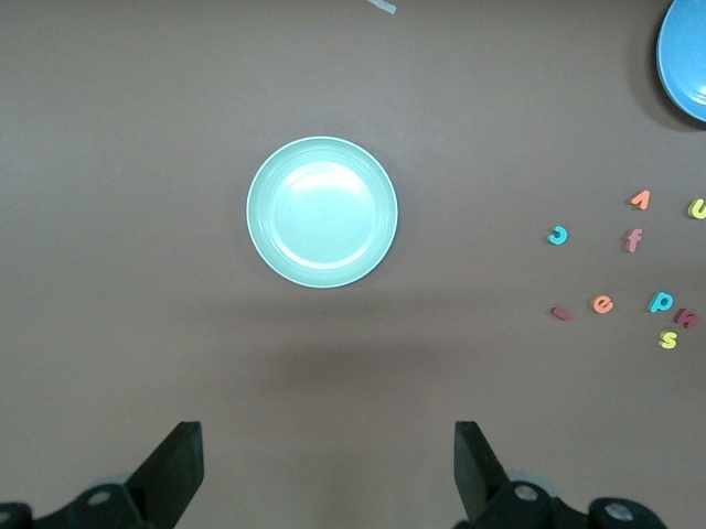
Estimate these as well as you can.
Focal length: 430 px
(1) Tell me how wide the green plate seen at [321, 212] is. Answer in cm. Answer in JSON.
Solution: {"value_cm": 19.8}
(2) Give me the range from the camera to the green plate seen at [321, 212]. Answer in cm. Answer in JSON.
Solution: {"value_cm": 57.8}
